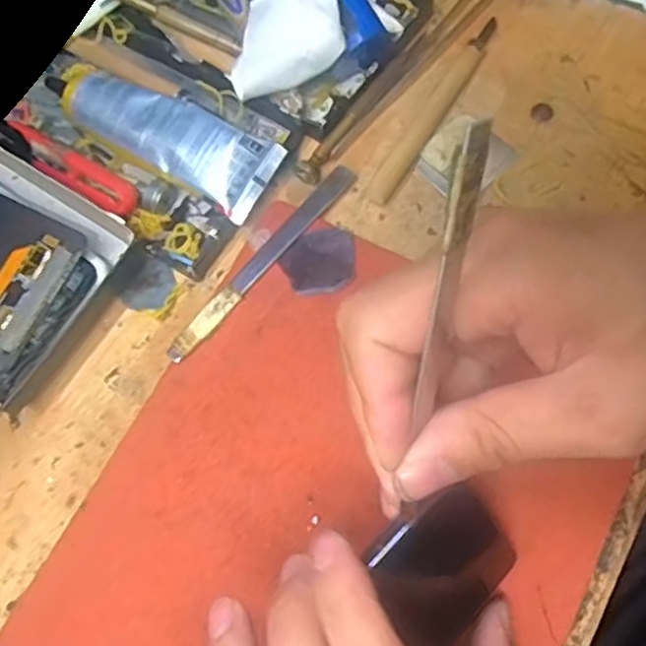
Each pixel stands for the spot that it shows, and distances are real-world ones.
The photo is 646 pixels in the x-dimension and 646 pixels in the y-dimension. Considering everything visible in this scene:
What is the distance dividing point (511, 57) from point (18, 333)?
284mm

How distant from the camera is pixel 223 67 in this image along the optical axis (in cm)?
36.5

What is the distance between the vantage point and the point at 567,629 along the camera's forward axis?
0.271m

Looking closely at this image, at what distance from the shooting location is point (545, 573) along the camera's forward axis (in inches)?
10.93

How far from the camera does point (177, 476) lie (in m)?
0.303

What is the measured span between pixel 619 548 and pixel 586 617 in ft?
0.104

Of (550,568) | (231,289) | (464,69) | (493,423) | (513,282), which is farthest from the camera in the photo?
(464,69)

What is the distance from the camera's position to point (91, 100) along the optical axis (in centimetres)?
34.2

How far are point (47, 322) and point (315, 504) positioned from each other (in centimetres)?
14.3

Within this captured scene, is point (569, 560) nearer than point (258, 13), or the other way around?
point (569, 560)

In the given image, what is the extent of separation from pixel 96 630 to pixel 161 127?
23.1 cm

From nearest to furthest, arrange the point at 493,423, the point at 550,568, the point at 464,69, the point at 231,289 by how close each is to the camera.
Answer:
1. the point at 493,423
2. the point at 550,568
3. the point at 231,289
4. the point at 464,69

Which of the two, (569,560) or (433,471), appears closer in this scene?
(433,471)

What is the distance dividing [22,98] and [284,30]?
15.3 centimetres

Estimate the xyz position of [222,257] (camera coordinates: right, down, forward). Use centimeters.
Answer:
(-5.1, -3.3, 34.1)

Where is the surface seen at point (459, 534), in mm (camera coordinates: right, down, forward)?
(57, 88, 283)

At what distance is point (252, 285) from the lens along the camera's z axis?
328 mm

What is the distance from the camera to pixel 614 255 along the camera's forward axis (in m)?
0.173

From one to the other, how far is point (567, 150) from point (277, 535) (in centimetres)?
23.5

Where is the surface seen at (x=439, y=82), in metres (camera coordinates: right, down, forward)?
(0.062, -0.128, 0.361)

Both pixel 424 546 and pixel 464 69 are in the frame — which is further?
pixel 464 69

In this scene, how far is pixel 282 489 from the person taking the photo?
0.974 ft

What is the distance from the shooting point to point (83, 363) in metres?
0.331
